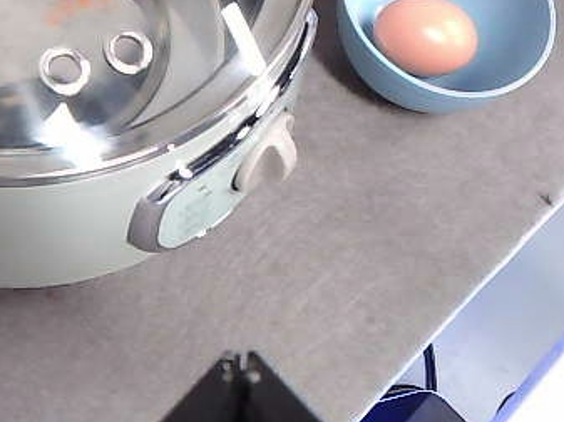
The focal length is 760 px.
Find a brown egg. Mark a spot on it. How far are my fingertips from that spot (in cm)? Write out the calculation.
Where the fingertips would meet: at (239, 377), depth: about 13.3 cm
Brown egg: at (425, 34), depth: about 40.9 cm
Forward = object depth - fingertip depth = 40.9 - 13.3 = 27.6 cm
Right of the fingertips: about 10.0 cm
Down from the fingertips: about -12.9 cm
Total distance = sqrt(forward^2 + right^2 + down^2) = sqrt(27.6^2 + 10.0^2 + (-12.9)^2) = 32.1 cm
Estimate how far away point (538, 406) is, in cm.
38.0
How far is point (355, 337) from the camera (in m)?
0.386
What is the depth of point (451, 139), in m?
0.436
